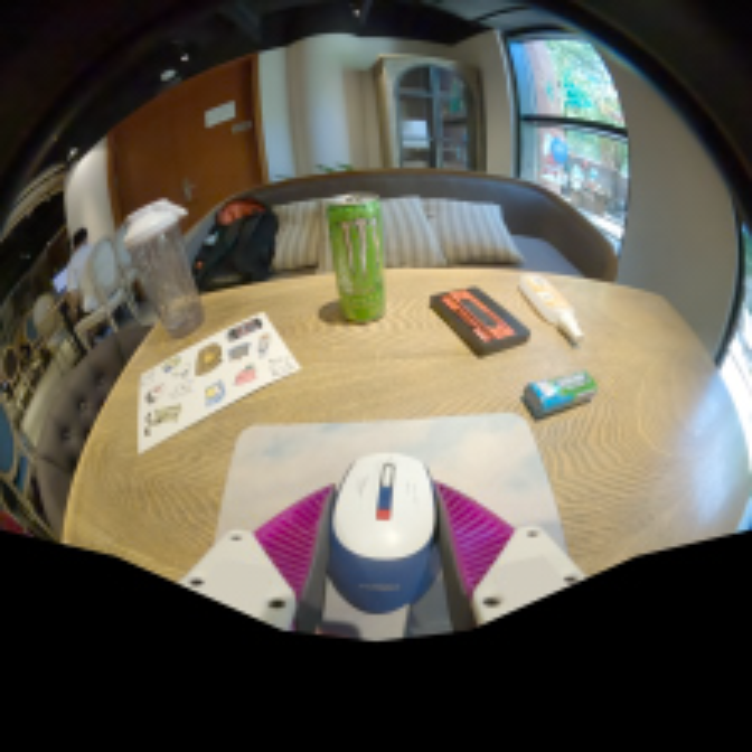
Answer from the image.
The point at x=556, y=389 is 20 mm above the table.
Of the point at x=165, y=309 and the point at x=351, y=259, the point at x=351, y=259 is higher.
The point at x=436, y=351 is 0 mm above the table.
